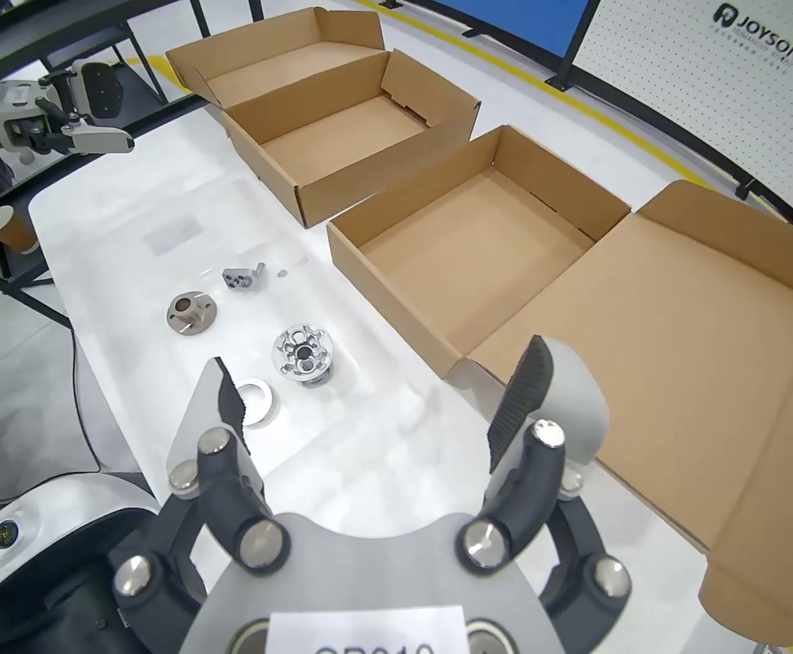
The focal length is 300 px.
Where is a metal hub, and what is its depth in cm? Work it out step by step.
Location: (304, 348)
Edges: (297, 381), (309, 325)
Size in the image = √((309 − 297)² + (381 − 325)²) = 57 px
Actual size ≈ 6.0 cm
Distance from the camera = focal length × actual size / size in the image = 300 × 6.0 / 57 = 31.6 cm
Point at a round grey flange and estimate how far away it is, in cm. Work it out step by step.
Location: (191, 312)
Edges: (167, 313), (216, 313)
Size in the image = 216 − 167 = 49 px
Actual size ≈ 5.1 cm
Distance from the camera = focal length × actual size / size in the image = 300 × 5.1 / 49 = 31.2 cm
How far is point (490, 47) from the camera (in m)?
0.821
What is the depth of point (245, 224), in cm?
39.8
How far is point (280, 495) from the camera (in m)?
0.270
